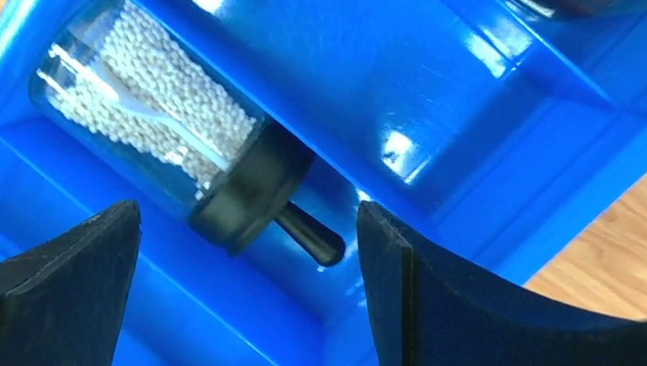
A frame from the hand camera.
(1) Need depth of pixel (496, 333) from the camera. Give it in cm.
Solution: Around 6.4 cm.
(2) Is pixel (298, 257) nearer the camera than pixel (506, 302), or is it the reverse?
Solution: Pixel (506, 302).
(3) Compute the depth of pixel (478, 68) in camera coordinates. Give it in cm.
Solution: Around 24.1 cm.
(4) Camera distance of pixel (409, 63)? Give it in cm.
Solution: Around 24.1 cm.
(5) Is pixel (453, 8) nearer to the camera than pixel (606, 151), or the other way round?
Solution: Pixel (606, 151).
